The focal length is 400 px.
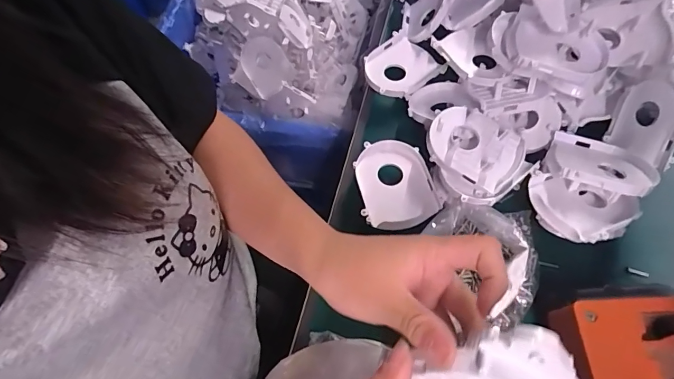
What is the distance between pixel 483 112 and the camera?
0.365 meters

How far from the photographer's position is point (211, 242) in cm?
28.6

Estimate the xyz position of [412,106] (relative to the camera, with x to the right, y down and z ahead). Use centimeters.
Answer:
(7.6, -8.3, 40.4)

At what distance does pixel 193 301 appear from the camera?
28.1cm

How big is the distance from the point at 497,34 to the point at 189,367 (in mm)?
373

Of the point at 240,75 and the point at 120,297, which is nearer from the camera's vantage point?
the point at 120,297

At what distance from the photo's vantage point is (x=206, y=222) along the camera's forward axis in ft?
0.928

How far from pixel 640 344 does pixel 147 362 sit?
31.4cm

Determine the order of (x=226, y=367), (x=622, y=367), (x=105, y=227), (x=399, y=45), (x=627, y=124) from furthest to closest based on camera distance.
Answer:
(x=399, y=45) > (x=627, y=124) > (x=226, y=367) > (x=622, y=367) > (x=105, y=227)

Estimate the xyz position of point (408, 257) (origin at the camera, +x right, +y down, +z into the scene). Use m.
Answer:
(0.043, 0.041, 0.241)

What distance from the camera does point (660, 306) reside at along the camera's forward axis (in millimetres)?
269

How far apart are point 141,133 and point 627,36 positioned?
1.265ft

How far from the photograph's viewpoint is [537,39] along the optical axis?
0.355m

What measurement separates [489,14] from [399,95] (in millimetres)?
118

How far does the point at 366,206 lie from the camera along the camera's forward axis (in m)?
0.353

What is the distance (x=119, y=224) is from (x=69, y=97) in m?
0.070

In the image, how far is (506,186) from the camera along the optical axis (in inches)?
13.53

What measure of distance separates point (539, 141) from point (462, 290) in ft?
0.694

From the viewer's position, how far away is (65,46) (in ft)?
0.649

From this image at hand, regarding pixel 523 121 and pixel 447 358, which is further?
pixel 523 121

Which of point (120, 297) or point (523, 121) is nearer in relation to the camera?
point (120, 297)

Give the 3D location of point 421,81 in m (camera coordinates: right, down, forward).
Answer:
(0.089, -0.114, 0.422)

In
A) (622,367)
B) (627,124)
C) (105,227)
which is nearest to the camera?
(105,227)
